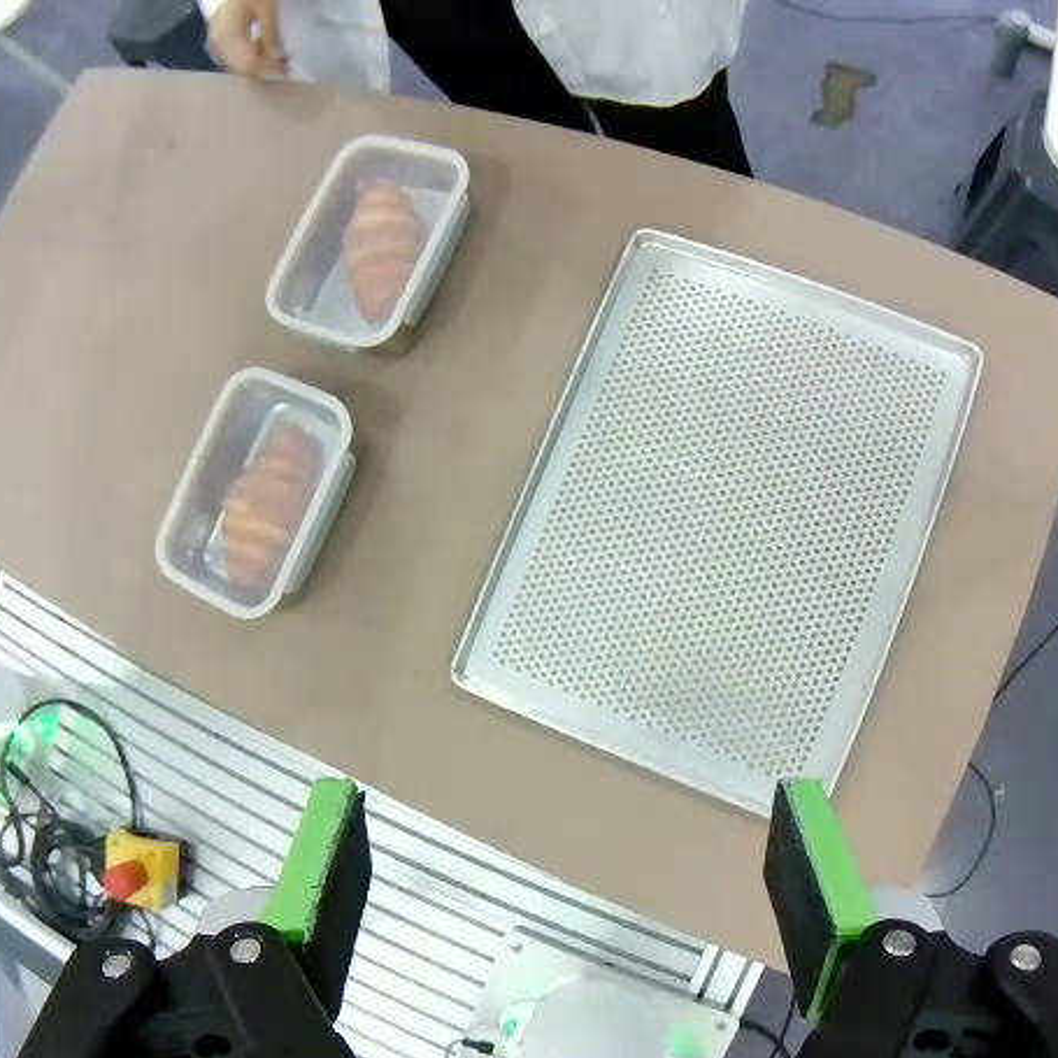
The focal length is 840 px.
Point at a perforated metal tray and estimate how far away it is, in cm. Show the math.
Position in the image: (726, 503)
Edge pixels: (543, 446), (908, 597)
Apparent span = √((908 − 543)² + (597 − 446)²) = 395 px
Actual span ≈ 31.0 cm
Distance from the camera = focal length × actual span ÷ apparent span = 840 × 31.0 ÷ 395 = 65.9 cm
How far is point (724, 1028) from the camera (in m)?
0.716
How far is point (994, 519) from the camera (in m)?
0.606
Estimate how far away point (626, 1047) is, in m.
0.650
